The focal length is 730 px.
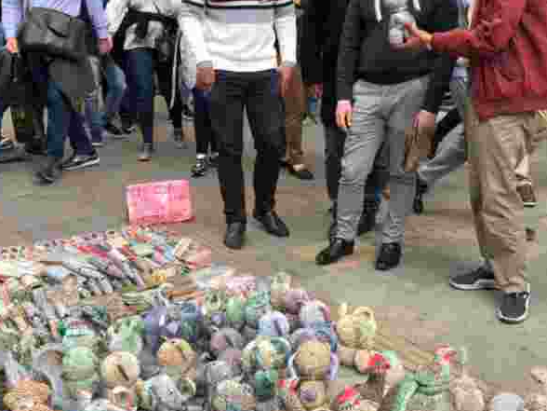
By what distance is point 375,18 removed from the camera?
12.2 feet

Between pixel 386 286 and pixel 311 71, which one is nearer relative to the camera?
pixel 386 286

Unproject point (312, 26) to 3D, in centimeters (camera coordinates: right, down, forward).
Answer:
(24, -110, 447)

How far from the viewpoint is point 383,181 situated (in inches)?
190

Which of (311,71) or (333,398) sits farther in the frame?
(311,71)

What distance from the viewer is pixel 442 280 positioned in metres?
3.90

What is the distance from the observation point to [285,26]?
4352 mm

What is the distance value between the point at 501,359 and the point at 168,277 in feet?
5.57

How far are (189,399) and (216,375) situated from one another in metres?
0.14

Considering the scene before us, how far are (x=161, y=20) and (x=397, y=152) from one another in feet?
11.0

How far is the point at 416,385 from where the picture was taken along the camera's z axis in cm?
184

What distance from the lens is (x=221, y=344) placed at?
2836 mm

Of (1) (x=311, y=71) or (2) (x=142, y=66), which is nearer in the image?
(1) (x=311, y=71)

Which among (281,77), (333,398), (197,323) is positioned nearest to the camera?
(333,398)

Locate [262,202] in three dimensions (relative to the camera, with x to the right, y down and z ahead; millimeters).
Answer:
(-65, -19, 4696)

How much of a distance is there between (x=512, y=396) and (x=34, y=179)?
476 centimetres

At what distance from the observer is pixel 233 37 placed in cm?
417

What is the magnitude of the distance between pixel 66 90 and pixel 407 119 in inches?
122

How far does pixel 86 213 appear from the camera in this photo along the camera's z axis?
17.0 feet

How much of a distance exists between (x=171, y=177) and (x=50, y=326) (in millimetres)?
3137

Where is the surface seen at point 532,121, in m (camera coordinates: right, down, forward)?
(1.17, -0.38, 3.20)

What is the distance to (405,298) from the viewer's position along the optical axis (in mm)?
3666

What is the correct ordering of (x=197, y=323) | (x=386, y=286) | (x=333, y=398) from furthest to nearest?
(x=386, y=286), (x=197, y=323), (x=333, y=398)
